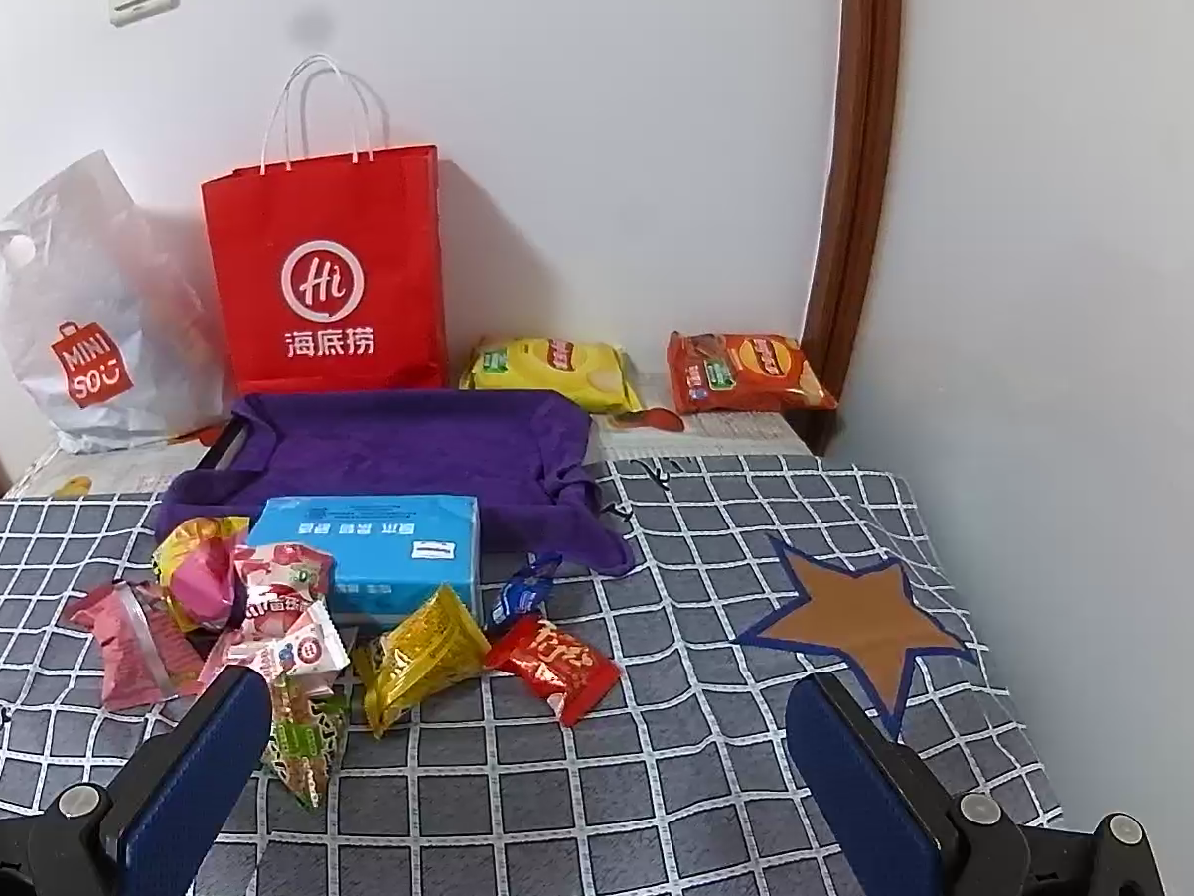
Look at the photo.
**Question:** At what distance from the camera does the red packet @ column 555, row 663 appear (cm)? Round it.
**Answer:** I'd say 35 cm.

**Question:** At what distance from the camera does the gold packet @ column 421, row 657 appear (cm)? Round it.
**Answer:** I'd say 33 cm.

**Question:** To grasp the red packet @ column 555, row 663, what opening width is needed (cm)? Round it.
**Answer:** Close to 4 cm.

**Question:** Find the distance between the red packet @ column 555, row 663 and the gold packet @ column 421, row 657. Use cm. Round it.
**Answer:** The distance is about 8 cm.

